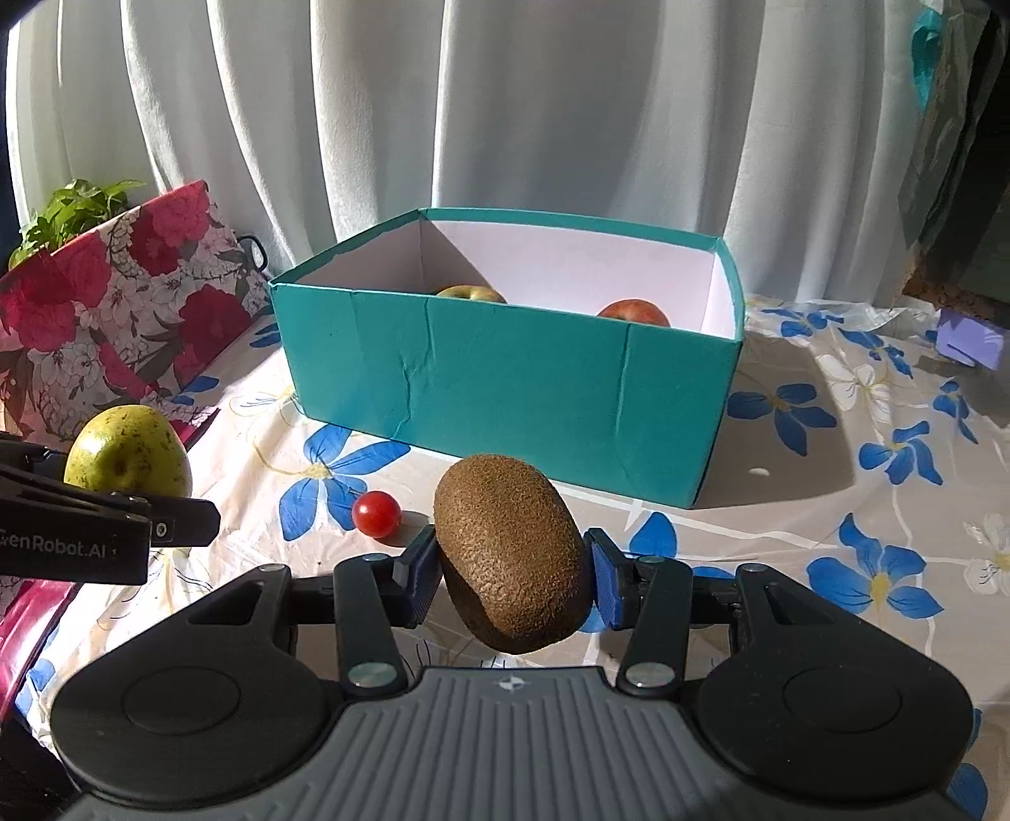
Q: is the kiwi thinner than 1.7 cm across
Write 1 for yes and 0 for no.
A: 0
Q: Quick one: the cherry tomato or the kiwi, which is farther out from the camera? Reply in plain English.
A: Between the cherry tomato and the kiwi, the one that lies farther from the camera is the cherry tomato.
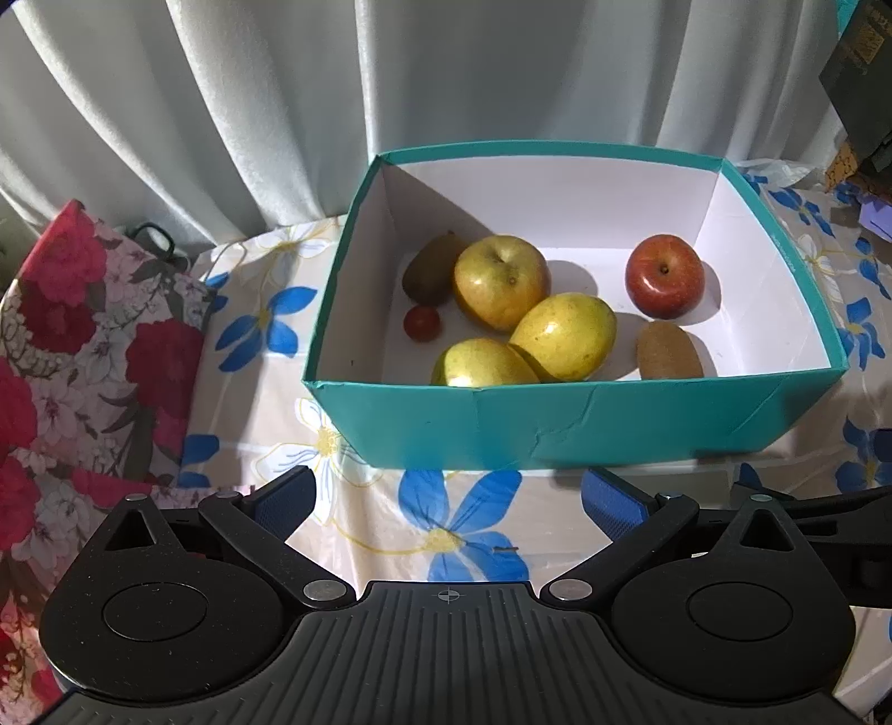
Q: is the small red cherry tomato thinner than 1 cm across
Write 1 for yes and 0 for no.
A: 0
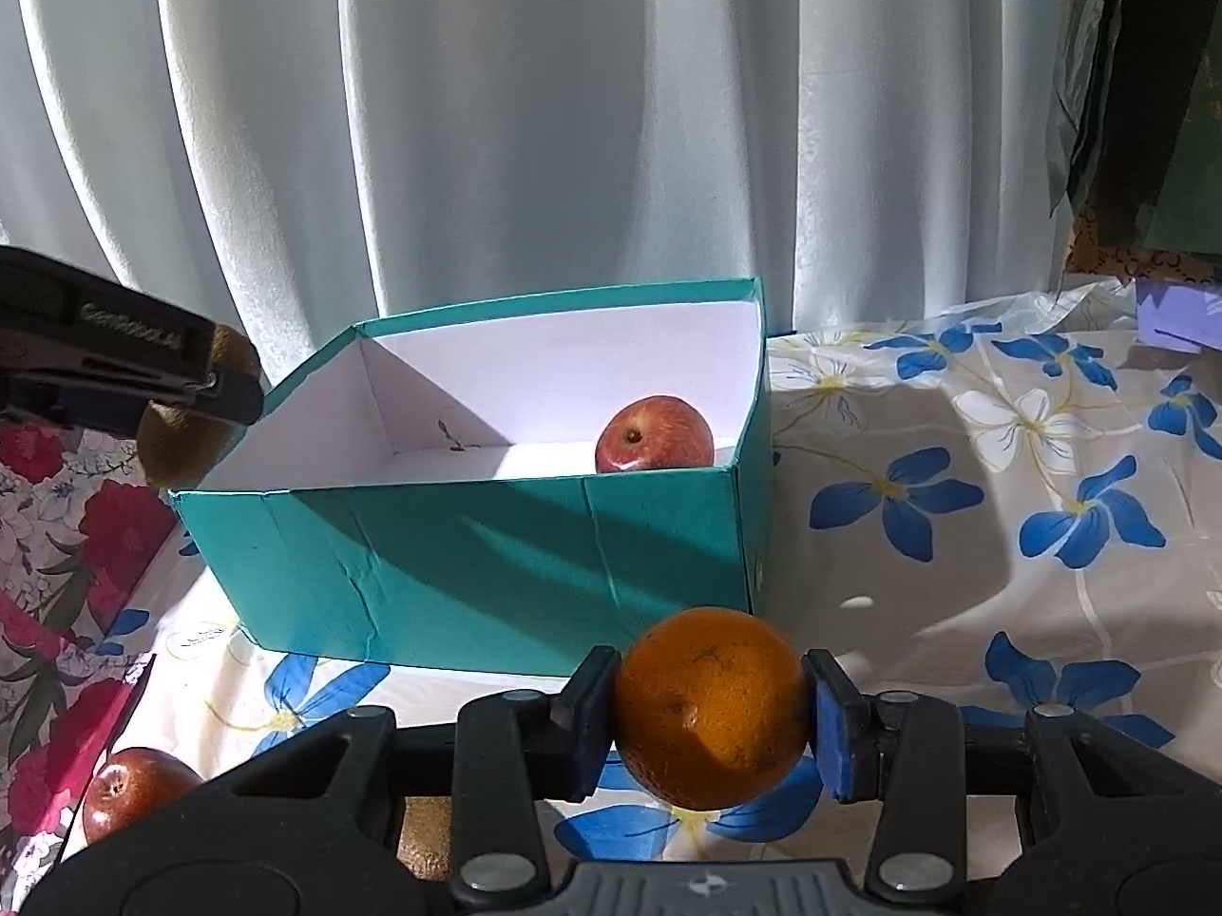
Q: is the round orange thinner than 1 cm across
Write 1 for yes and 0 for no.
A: 0
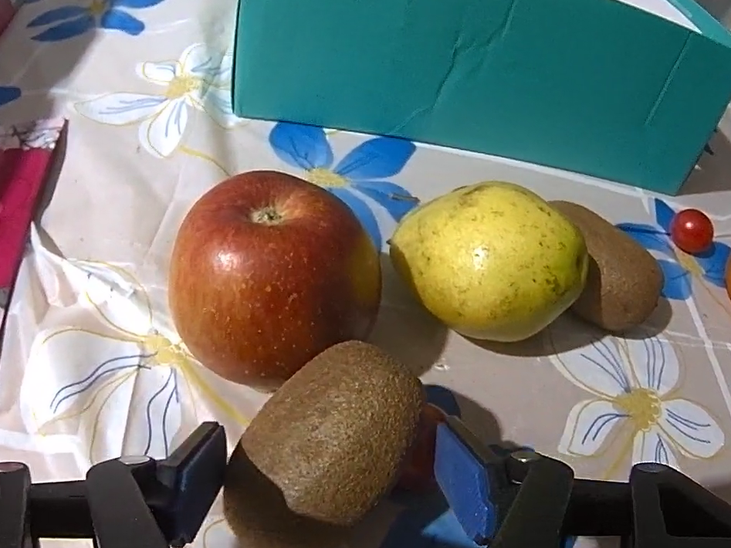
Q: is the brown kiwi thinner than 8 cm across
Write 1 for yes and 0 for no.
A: 1
